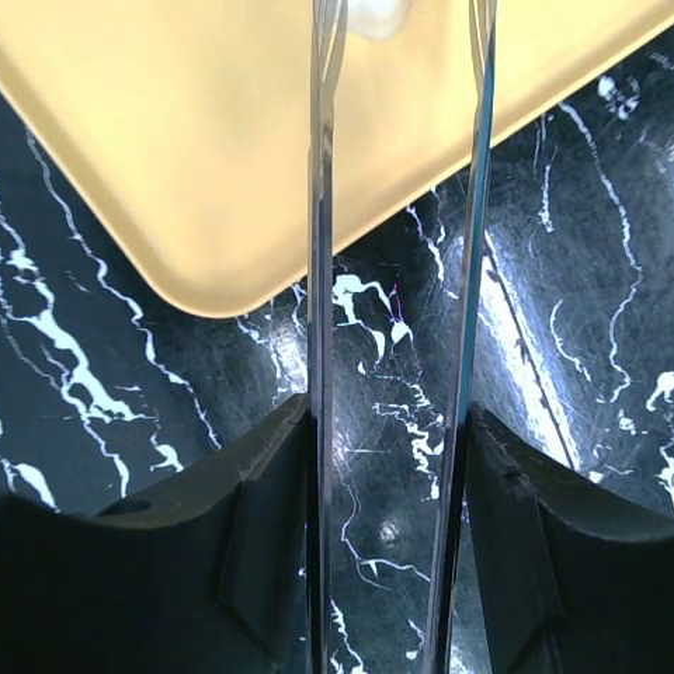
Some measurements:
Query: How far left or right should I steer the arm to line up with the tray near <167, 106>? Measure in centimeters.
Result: 9.2 centimeters left.
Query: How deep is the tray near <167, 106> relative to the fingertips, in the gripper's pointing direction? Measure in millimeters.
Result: 133 millimeters forward.
